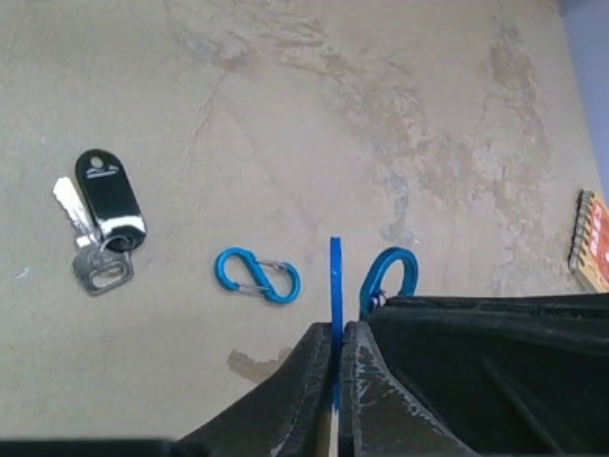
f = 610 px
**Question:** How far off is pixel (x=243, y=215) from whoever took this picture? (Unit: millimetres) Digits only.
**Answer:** 335

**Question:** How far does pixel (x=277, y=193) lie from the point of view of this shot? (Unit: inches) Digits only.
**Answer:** 13.9

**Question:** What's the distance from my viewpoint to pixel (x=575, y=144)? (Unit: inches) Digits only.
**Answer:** 24.5

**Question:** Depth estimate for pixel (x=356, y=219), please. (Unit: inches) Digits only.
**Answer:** 15.3

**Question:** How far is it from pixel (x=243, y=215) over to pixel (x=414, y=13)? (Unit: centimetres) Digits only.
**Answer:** 25.2

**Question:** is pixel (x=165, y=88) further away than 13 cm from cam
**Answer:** yes

